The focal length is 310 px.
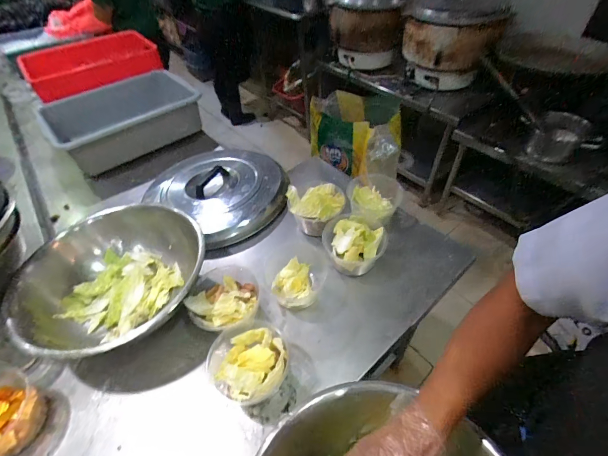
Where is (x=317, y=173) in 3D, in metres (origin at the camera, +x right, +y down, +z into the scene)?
(0.044, -0.171, 0.974)

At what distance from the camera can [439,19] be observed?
1197mm

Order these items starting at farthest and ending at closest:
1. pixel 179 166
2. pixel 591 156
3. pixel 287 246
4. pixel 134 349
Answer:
1. pixel 591 156
2. pixel 179 166
3. pixel 287 246
4. pixel 134 349

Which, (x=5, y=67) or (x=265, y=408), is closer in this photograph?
(x=265, y=408)

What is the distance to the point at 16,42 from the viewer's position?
164.5 centimetres

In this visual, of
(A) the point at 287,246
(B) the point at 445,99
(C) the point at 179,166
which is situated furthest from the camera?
(B) the point at 445,99

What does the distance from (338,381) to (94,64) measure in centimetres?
137.5

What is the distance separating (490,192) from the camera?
1.458 meters

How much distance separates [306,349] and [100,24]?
2050 millimetres

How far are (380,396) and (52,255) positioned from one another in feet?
2.233

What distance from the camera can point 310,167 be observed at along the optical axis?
38.49 inches

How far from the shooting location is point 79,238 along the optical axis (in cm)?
66.4

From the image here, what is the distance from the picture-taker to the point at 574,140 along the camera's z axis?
1.213m

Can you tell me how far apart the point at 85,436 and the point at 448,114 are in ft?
5.911

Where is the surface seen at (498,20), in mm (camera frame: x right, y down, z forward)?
(811, -864, 1274)

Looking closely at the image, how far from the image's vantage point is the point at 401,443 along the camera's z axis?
0.380 m

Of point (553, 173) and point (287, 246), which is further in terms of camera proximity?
point (553, 173)

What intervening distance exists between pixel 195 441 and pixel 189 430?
22mm

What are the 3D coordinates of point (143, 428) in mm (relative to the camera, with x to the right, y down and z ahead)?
(-289, 362, 561)

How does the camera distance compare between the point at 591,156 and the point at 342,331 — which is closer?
the point at 342,331

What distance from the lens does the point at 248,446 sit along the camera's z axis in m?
0.533

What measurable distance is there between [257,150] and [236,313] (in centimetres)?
241.4

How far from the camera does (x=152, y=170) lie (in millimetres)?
1062
